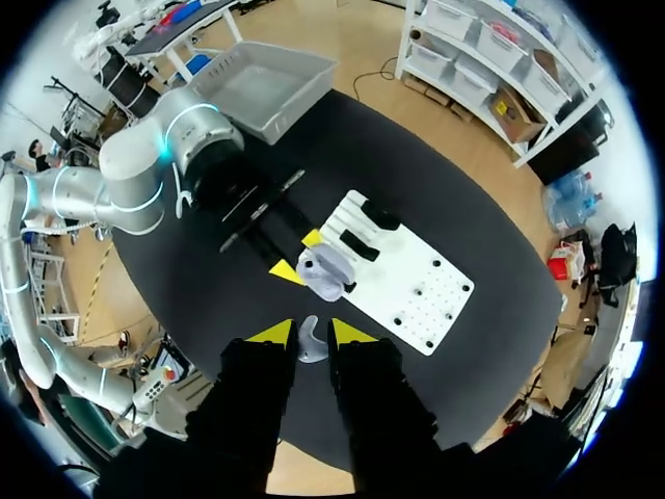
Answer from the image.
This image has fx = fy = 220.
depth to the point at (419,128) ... 47.0 inches
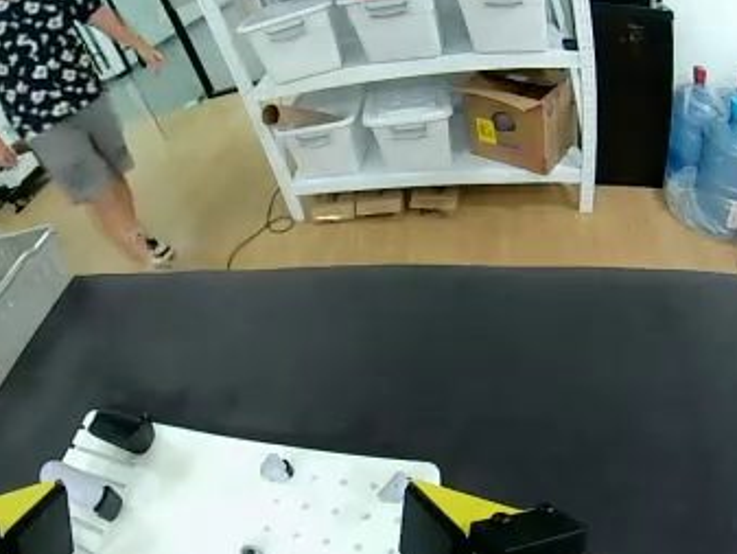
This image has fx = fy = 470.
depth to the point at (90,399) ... 14.3 inches
